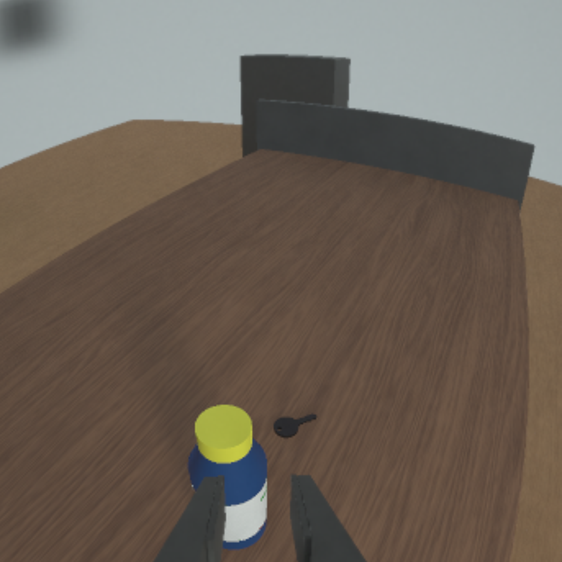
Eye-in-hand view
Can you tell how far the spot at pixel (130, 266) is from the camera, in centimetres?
Estimated at 57.8 cm.
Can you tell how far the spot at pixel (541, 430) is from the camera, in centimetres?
Estimated at 125.7 cm.
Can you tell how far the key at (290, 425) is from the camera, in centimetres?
Estimated at 35.0 cm.
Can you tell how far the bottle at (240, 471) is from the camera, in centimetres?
Estimated at 21.4 cm.
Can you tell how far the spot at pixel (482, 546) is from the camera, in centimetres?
Estimated at 25.1 cm.
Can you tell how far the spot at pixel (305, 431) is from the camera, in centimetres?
Estimated at 34.8 cm.
